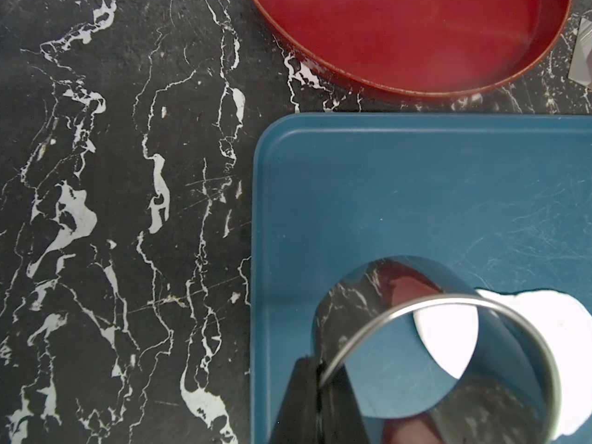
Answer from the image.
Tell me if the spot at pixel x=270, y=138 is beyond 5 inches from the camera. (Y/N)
Y
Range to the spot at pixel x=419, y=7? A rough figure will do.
about 10 inches
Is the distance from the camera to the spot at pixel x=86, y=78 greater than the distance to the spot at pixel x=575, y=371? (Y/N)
Y
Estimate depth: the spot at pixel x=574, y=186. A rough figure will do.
about 9 inches
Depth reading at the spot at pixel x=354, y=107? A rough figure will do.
about 9 inches
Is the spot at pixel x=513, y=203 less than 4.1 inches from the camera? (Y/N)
N
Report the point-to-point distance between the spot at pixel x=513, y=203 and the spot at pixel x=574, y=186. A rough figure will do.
about 2 inches
